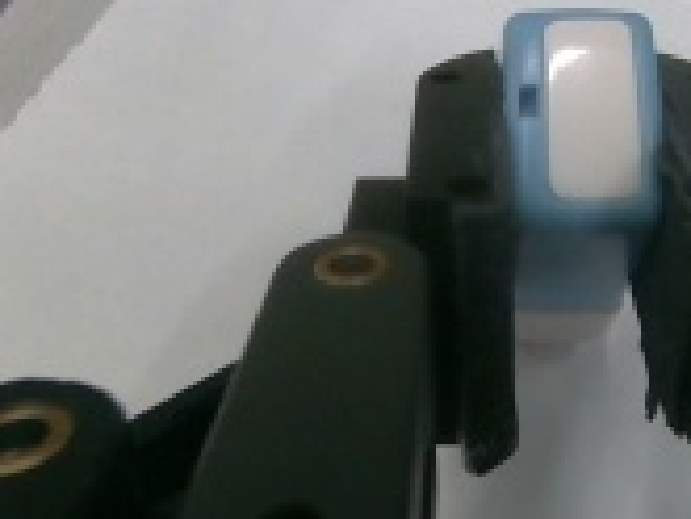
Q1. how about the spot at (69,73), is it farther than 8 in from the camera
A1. no

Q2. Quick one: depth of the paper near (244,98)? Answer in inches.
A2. 6

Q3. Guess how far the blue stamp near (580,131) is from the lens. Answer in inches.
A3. 4

